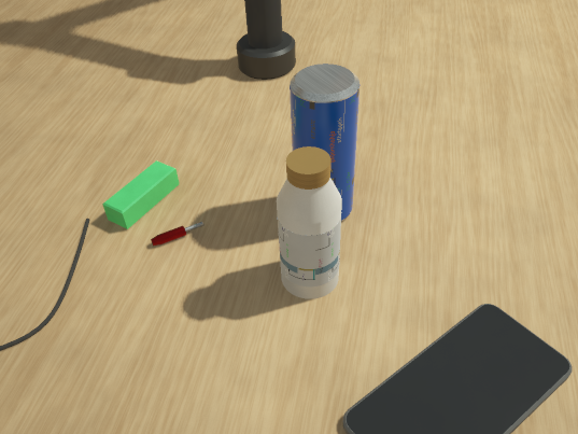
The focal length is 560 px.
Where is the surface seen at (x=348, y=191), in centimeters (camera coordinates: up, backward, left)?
(2.2, -47.5, -5.0)

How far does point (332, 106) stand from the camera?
0.407 metres

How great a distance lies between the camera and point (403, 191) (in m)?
0.526

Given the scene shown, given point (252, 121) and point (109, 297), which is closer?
point (109, 297)

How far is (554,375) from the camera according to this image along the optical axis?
376 millimetres

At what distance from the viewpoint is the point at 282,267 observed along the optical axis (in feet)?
1.421

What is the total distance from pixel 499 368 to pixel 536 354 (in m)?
0.029

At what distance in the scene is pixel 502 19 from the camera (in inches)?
30.53

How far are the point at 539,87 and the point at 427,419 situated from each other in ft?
1.469

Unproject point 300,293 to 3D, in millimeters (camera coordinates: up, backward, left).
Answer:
(-60, -435, -9)

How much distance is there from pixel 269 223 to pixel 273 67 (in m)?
0.253

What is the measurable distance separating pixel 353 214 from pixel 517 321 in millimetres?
163

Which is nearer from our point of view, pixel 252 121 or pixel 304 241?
pixel 304 241

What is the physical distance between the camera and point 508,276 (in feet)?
1.471

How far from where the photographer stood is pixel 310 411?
371mm

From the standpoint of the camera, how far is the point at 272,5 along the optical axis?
636 millimetres
